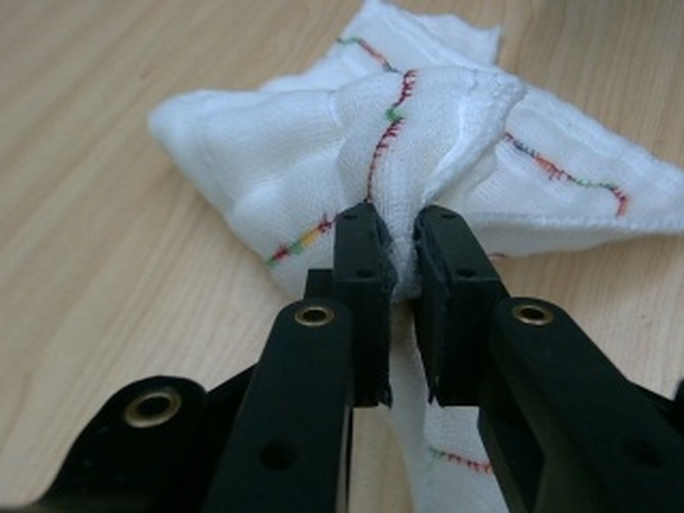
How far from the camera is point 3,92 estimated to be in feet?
0.893

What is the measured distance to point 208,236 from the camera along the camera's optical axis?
0.198 meters

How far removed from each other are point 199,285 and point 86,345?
1.88 inches

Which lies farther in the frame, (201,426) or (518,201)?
(518,201)

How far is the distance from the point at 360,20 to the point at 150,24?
140 mm

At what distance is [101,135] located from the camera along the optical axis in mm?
241

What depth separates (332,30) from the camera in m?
0.255

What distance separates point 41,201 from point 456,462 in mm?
218

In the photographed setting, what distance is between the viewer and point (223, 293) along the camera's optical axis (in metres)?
0.183

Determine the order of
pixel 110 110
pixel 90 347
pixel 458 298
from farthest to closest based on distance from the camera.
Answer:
pixel 110 110 → pixel 90 347 → pixel 458 298

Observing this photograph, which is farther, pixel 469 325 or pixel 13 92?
pixel 13 92

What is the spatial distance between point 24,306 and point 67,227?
0.128ft

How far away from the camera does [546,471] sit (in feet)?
0.186

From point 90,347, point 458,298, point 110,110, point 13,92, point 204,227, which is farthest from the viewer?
point 13,92

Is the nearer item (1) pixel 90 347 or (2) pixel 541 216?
(2) pixel 541 216

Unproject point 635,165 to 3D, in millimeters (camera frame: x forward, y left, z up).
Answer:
(171, -113, 35)

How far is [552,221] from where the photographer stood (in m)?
0.148

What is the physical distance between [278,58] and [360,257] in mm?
197

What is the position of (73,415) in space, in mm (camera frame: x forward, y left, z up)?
(168, 96, -57)

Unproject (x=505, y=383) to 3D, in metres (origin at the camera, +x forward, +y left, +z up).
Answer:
(0.072, -0.026, -0.020)

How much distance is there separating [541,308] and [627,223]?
0.107 m

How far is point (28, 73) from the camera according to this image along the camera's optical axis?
0.278 metres

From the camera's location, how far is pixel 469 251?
0.089m
